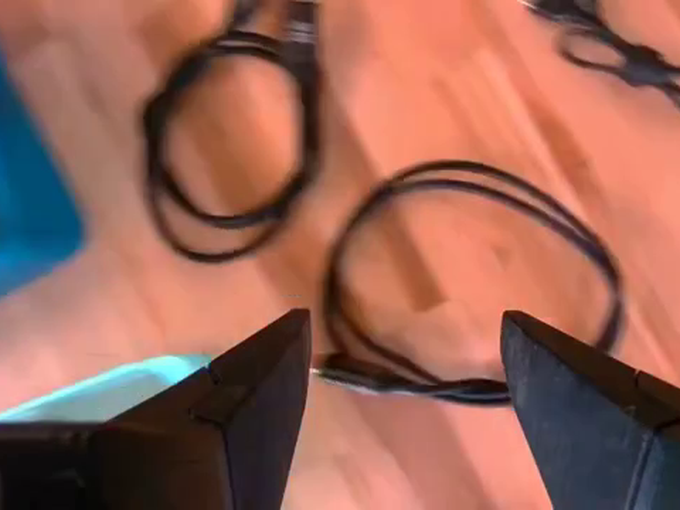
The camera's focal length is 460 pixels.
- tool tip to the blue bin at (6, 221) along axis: 0.106 m
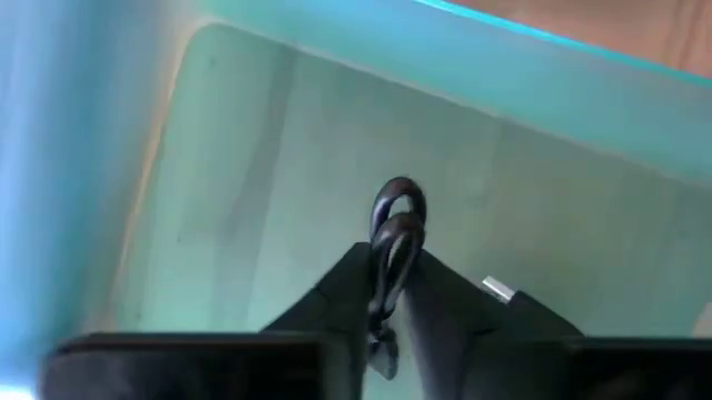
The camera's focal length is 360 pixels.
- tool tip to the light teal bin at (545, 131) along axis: 0.040 m
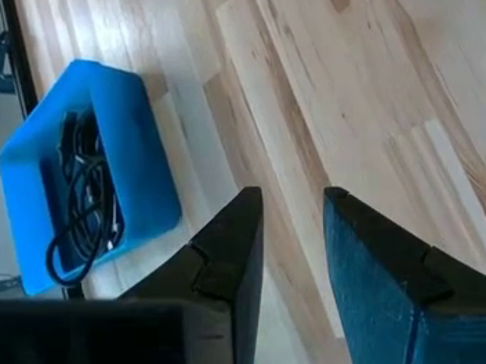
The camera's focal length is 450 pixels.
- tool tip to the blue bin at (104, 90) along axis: 0.314 m
